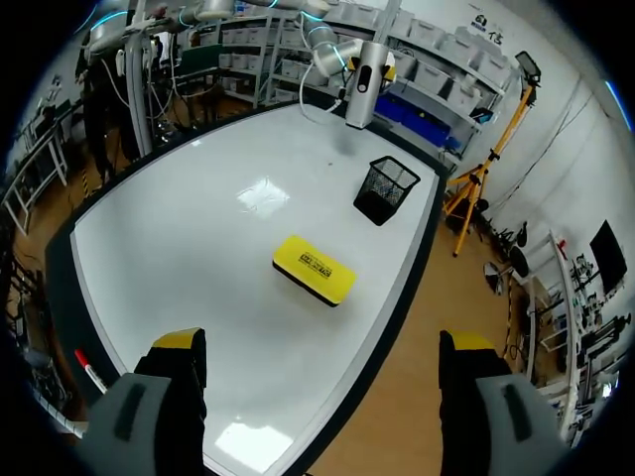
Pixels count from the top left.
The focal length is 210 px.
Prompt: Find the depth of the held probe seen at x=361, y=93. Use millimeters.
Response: ~309 millimeters

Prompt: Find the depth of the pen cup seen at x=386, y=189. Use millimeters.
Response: ~330 millimeters

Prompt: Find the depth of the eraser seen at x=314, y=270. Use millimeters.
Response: ~267 millimeters

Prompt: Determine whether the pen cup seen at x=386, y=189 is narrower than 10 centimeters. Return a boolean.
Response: True

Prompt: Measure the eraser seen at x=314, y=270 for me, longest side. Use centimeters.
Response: ~10.9 centimeters

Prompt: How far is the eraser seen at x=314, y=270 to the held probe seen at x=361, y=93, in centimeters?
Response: ~32.3 centimeters

